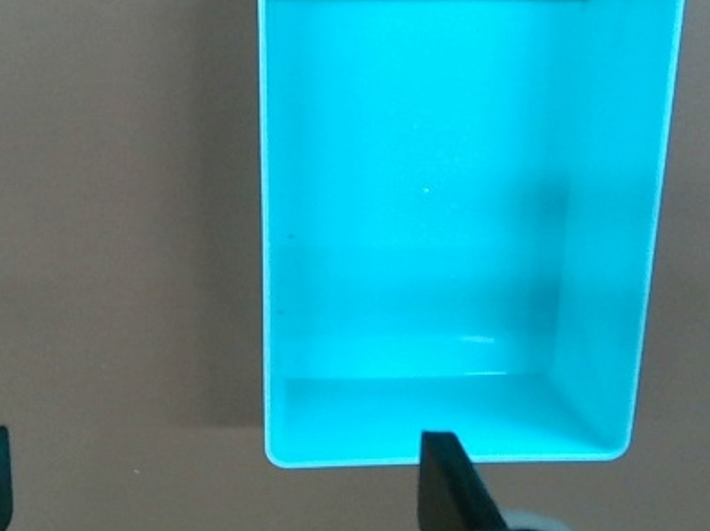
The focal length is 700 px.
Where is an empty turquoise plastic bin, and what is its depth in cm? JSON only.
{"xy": [291, 191], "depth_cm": 50.9}
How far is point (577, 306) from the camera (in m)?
0.503
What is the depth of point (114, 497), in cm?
56.2
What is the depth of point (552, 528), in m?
0.570
